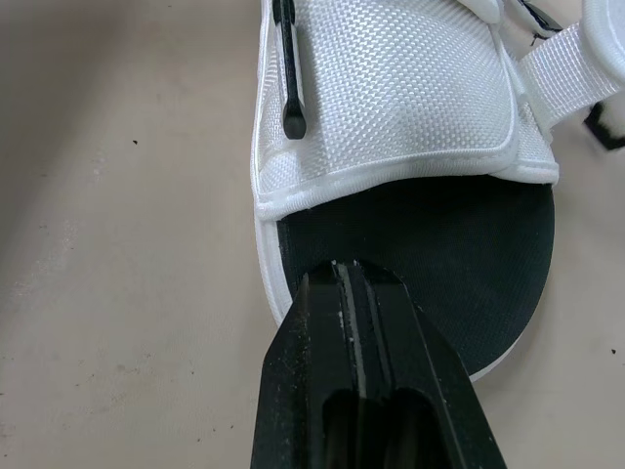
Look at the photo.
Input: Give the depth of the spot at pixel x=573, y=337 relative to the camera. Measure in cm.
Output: 13.7
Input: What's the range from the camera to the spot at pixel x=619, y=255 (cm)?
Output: 16.1
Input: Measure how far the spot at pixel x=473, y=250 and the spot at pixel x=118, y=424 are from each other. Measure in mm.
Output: 110
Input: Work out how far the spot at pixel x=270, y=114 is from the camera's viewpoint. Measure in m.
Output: 0.102
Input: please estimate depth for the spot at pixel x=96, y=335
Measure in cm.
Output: 10.6
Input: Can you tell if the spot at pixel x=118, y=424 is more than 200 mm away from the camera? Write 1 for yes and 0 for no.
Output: 0
